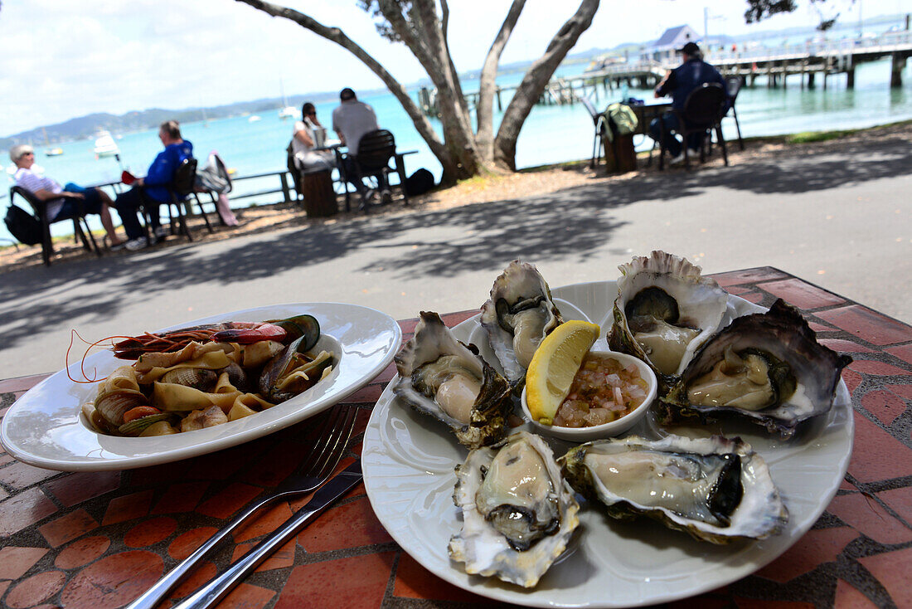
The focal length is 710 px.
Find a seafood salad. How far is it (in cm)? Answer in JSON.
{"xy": [206, 375], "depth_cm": 42.5}
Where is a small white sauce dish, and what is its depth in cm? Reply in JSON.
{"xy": [603, 427], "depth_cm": 33.3}
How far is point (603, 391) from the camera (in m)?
0.366
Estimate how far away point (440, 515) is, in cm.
30.7
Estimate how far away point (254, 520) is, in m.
0.351
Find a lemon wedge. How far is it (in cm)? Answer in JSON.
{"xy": [556, 367], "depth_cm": 35.7}
